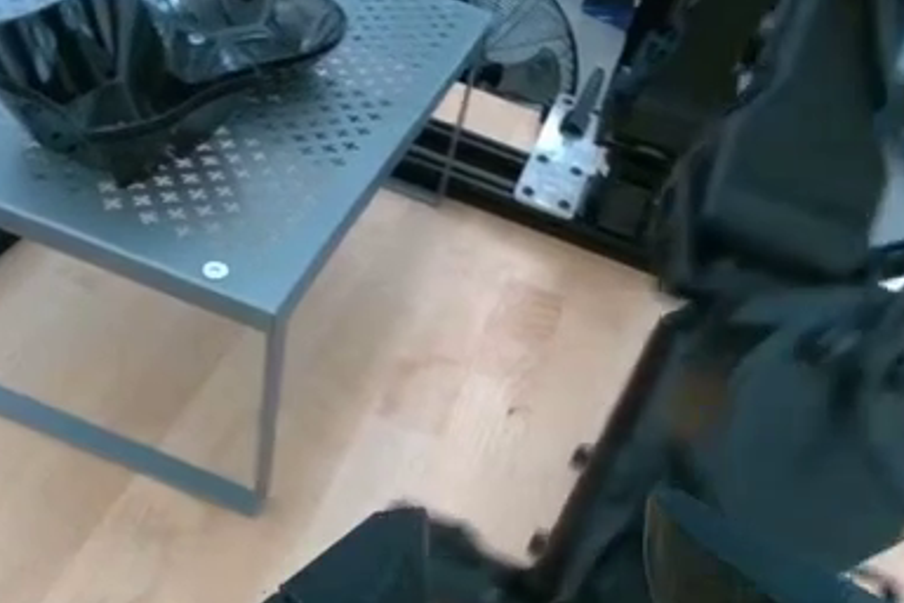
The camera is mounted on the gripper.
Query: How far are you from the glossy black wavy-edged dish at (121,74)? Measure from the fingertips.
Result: 32.5 cm
